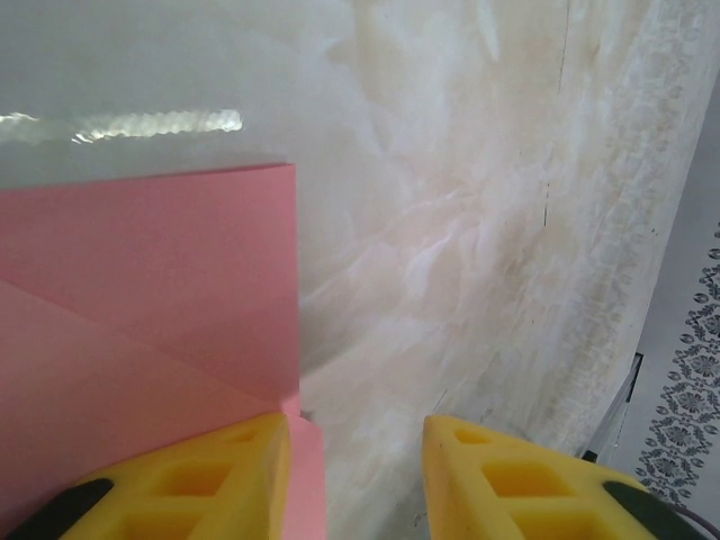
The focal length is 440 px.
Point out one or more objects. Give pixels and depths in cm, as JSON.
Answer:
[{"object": "pink paper plane", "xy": [146, 293], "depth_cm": 6.4}]

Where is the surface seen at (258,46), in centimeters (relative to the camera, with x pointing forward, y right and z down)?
(6.7, -1.4, -3.4)

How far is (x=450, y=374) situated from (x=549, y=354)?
120 millimetres

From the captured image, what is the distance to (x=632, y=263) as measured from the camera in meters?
0.363

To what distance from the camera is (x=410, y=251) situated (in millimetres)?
114

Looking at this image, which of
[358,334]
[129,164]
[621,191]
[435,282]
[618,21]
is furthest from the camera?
[621,191]

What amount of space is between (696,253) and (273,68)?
62.3 centimetres

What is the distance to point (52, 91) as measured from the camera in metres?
0.049

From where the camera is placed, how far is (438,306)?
13.3cm

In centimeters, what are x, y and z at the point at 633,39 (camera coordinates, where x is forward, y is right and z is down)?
(20.3, 13.0, -10.8)

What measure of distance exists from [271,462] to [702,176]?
60.1cm

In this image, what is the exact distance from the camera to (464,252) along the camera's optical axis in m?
0.135

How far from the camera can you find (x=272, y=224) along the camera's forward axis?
77 mm

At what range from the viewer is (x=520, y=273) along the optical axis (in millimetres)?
176

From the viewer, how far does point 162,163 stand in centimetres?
6.1

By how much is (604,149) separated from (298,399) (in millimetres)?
202

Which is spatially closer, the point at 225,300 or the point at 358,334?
the point at 225,300

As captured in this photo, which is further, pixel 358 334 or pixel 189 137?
pixel 358 334
